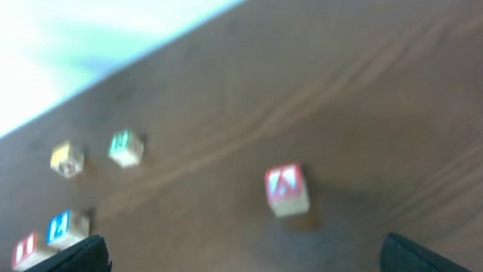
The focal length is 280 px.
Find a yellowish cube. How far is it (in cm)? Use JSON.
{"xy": [68, 158], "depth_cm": 39.1}
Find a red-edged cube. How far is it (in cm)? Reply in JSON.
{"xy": [32, 251], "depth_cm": 30.3}
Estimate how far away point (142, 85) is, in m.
0.488
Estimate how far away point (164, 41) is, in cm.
56.8
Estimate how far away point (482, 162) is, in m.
0.217
